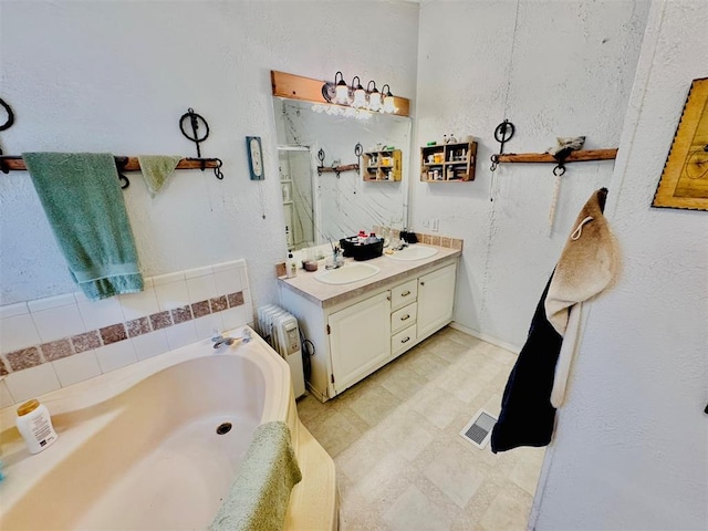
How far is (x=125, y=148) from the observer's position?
1.37m

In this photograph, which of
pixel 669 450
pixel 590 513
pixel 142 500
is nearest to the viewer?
pixel 669 450

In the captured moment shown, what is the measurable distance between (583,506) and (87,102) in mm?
2594

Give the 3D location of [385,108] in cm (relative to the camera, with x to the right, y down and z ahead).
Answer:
(26, -128, 229)

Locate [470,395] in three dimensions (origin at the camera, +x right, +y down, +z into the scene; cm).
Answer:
(83, 93, 199)

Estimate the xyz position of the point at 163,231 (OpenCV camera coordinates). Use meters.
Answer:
(-1.06, -0.19, 1.54)

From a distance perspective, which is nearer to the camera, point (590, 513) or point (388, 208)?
point (590, 513)

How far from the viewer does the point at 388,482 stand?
4.74 feet

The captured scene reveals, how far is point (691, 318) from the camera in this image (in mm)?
705

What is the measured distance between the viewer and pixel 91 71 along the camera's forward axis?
49.5 inches

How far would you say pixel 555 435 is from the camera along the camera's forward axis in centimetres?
101

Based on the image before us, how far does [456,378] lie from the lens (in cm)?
215

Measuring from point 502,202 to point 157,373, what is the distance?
2.57m

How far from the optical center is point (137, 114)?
4.54 feet

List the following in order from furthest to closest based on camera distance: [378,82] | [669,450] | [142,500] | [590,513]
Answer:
[378,82] → [142,500] → [590,513] → [669,450]

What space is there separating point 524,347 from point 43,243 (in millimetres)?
2085

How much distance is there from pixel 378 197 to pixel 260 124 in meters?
1.22

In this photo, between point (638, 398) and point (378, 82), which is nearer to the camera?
point (638, 398)

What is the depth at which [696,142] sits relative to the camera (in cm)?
63

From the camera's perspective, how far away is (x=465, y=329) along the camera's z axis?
2709mm

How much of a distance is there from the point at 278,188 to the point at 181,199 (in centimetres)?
58

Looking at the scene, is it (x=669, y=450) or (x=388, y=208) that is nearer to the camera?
(x=669, y=450)

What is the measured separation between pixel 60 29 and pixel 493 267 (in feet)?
9.44
